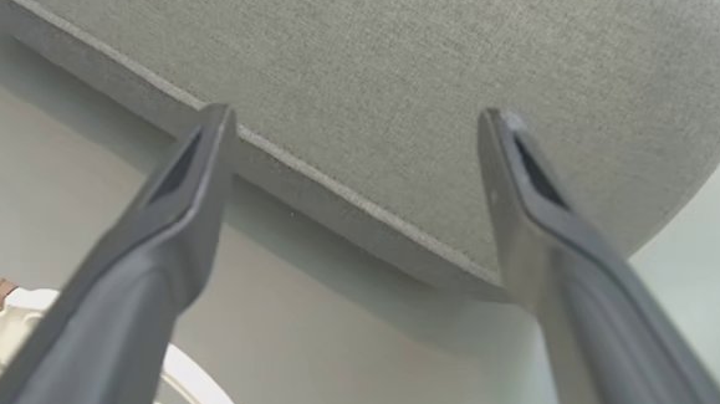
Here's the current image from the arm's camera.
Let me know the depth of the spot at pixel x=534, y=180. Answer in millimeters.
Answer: 86 mm.
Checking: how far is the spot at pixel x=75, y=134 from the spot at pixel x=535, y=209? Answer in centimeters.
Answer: 46.5 cm.
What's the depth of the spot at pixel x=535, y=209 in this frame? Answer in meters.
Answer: 0.082 m.
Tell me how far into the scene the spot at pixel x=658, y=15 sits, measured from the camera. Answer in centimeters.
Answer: 27.8 cm.
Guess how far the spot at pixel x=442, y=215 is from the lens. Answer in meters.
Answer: 0.370 m.
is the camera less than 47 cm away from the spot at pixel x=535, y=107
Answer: Yes.
